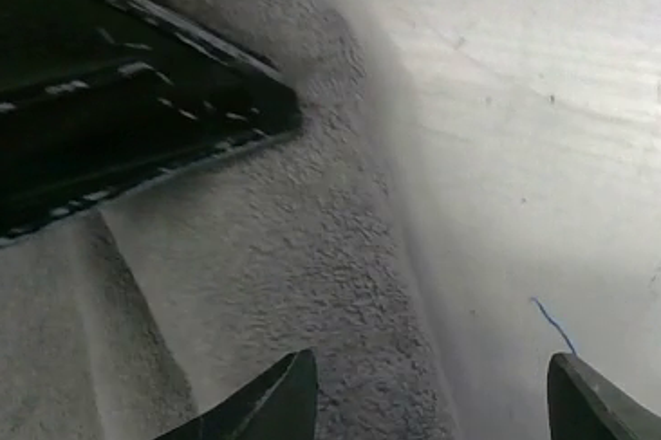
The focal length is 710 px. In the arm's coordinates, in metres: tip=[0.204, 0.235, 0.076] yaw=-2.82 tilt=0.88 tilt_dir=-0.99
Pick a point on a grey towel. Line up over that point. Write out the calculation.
Grey towel: pixel (11, 368)
Spot straight below the gripper: (498, 337)
Gap right in the picture: about -0.161 m
Gap up in the picture: about -0.014 m
Picture right, in the arm's axes = (cos(yaw), sin(yaw)) = (cos(-2.82), sin(-2.82)) = (-0.949, -0.316)
Picture up, in the arm's axes = (-sin(yaw), cos(yaw)) = (0.316, -0.949)
Move = gap right * picture right + gap up * picture up = -0.161 * (-0.949, -0.316) + (-0.014) * (0.316, -0.949) = (0.148, 0.064) m
Goal = tip + move = (0.204, 0.235) + (0.148, 0.064) = (0.352, 0.299) m
Length of the move = sqrt(0.148^2 + 0.064^2) = 0.161 m
Lined up before the move (within 0.02 m)? 0.161 >= 0.02, so no
